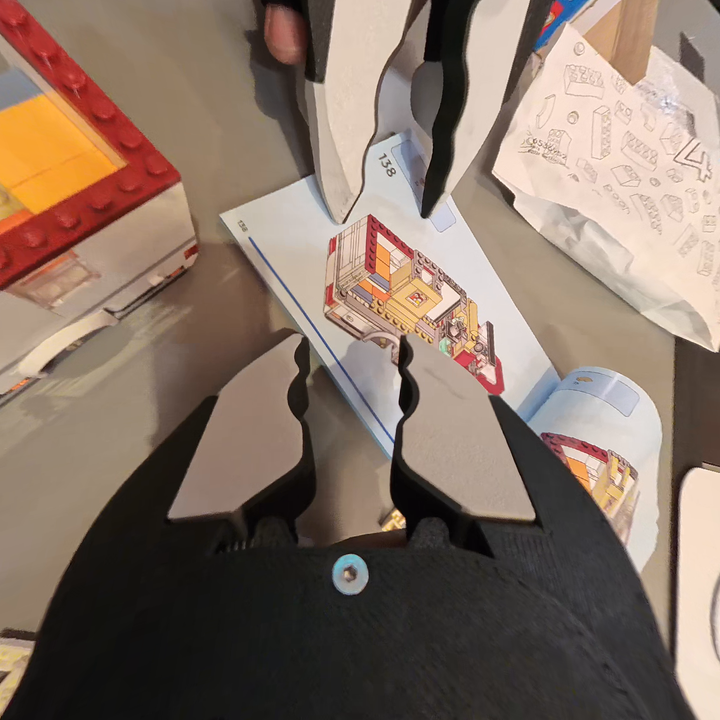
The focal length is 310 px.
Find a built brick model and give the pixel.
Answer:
(65, 187)

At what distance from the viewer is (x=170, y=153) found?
0.137 meters

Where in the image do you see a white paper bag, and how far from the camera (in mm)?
[629, 179], 208 mm

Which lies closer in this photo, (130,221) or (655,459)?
(130,221)

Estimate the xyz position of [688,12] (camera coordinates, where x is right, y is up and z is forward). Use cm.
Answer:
(35.9, 38.0, 34.3)

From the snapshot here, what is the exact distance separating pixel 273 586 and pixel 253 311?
11.8 cm

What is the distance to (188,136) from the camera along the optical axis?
140 mm

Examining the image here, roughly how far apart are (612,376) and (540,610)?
0.177 metres

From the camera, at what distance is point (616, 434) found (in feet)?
0.537

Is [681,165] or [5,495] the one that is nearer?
[5,495]

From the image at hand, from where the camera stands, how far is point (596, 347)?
0.773ft

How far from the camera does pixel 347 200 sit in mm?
143

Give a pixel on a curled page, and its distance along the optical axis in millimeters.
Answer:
[597, 429], 163 millimeters

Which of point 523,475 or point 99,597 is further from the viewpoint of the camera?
point 523,475

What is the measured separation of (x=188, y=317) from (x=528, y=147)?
21.9 centimetres

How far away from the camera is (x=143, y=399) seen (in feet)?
0.411

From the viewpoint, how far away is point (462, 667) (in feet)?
0.135

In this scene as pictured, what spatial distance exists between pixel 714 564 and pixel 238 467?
396mm

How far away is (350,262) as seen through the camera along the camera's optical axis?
162 millimetres

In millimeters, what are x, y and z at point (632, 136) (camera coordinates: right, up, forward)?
(184, 152, 212)
